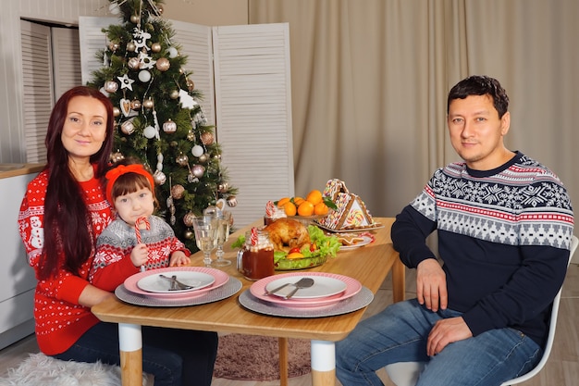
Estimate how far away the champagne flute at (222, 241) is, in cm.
189.5
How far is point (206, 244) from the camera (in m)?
1.850
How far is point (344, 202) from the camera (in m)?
2.279
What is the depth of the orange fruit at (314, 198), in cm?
254.7
